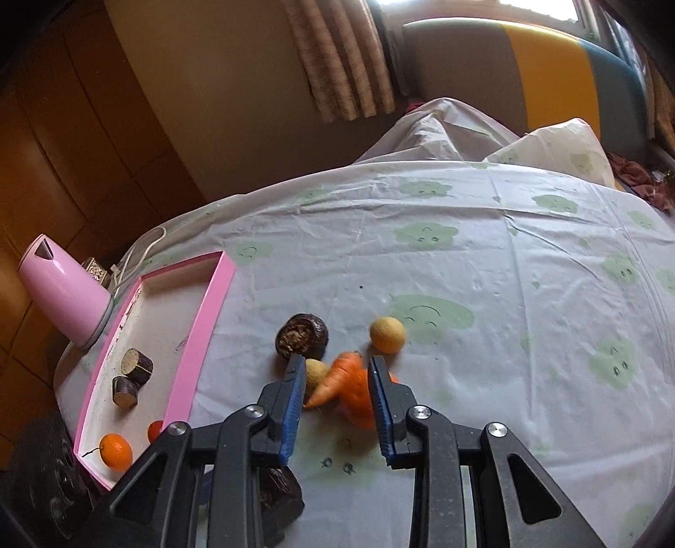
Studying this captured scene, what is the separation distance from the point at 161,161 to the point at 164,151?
0.269 feet

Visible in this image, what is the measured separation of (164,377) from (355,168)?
38.7 centimetres

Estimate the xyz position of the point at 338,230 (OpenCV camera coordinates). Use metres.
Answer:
(0.003, -0.074, 0.298)

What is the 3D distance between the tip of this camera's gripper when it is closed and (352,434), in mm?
63

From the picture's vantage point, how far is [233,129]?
1.13 meters

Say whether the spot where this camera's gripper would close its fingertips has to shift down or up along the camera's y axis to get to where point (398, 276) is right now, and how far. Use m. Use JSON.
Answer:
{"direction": "up", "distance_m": 0.053}

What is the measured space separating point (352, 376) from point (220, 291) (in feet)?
0.62

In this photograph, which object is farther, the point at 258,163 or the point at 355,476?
the point at 258,163

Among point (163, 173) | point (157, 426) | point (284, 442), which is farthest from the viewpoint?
point (163, 173)

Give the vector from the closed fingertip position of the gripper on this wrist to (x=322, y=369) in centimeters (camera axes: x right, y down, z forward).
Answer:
(-1.1, 1.6, 4.5)

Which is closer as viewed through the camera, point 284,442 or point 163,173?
point 284,442

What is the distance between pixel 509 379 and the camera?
0.14 metres

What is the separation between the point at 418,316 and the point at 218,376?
0.605ft

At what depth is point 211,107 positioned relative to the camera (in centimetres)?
103.4

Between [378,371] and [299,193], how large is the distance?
0.34 meters

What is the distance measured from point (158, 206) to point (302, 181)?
4.524ft

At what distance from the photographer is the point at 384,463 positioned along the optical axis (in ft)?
0.44

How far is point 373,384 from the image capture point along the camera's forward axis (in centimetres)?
10.3

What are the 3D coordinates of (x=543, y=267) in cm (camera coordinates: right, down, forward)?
(19.4, -2.5, 18.5)

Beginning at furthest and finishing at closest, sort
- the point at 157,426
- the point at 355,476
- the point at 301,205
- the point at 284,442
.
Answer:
the point at 301,205
the point at 157,426
the point at 355,476
the point at 284,442

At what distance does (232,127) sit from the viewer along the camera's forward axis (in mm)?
1126

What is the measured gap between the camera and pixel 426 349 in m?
0.18

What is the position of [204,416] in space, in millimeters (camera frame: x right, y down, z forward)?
(-115, 108, 189)

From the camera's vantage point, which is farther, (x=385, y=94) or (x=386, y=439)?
(x=385, y=94)

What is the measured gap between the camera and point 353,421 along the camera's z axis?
14.3 centimetres

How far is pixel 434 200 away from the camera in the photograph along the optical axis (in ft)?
0.94

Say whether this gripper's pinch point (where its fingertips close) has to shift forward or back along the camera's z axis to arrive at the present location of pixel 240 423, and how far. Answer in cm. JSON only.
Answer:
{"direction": "back", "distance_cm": 5.6}
